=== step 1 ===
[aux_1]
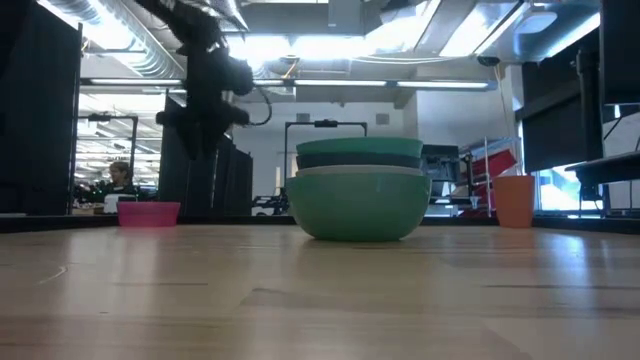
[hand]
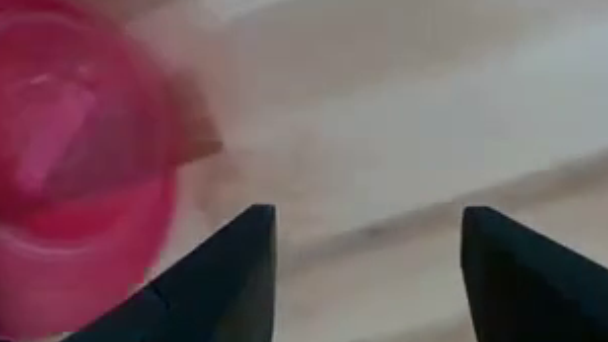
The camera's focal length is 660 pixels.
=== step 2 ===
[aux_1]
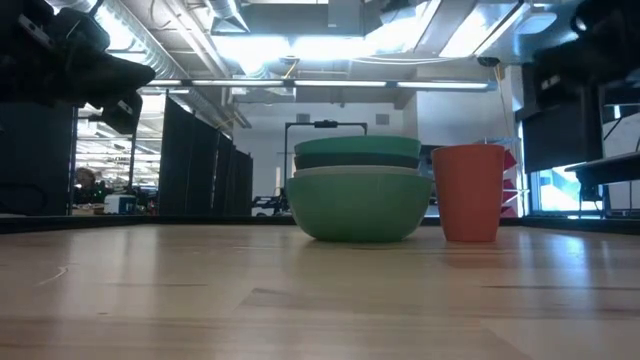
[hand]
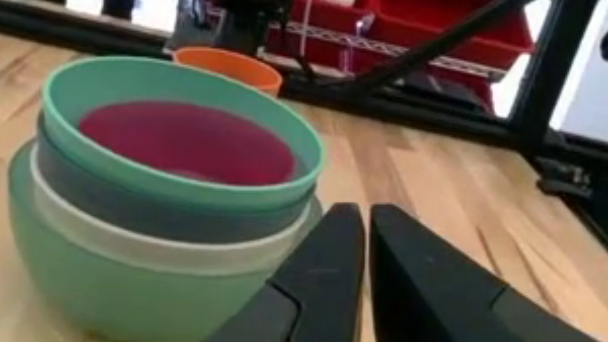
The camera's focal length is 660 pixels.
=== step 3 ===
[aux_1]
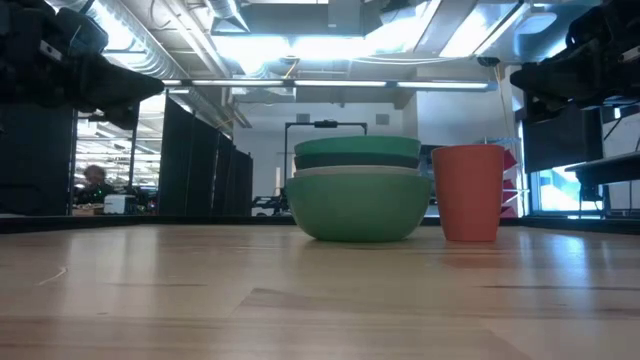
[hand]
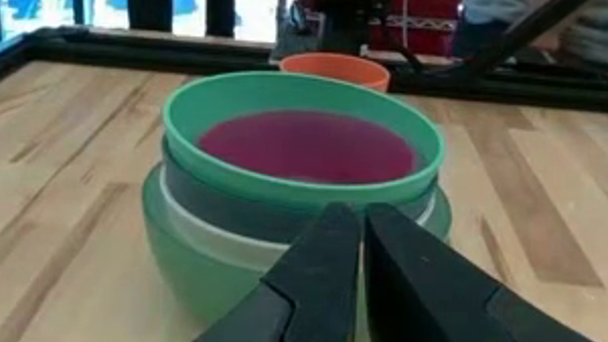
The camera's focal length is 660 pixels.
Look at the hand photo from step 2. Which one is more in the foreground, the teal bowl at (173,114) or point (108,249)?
point (108,249)
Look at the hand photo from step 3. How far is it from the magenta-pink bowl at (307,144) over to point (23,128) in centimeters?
31.5 cm
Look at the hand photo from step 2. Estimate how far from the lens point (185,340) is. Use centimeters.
32.6 cm
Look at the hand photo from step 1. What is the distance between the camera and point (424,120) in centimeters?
22.6 cm
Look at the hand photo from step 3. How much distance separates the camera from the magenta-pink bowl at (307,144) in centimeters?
42.4 cm
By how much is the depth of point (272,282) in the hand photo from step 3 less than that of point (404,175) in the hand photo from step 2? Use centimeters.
59.5 cm
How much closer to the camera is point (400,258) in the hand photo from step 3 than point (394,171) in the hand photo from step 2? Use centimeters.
59.3 cm
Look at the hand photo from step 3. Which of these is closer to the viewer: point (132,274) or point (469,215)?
point (132,274)
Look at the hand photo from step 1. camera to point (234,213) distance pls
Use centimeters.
24.2 cm
